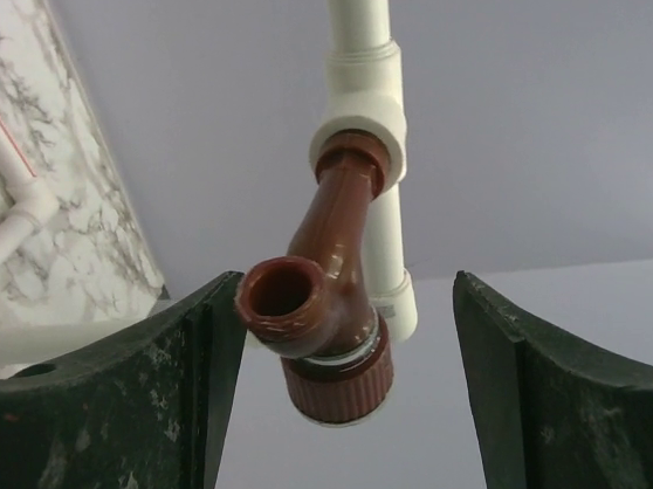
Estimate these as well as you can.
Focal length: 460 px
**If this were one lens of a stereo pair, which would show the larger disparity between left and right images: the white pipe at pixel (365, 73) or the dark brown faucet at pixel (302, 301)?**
the dark brown faucet

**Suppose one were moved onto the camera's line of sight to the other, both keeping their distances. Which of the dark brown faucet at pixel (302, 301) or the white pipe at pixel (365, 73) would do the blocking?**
the dark brown faucet

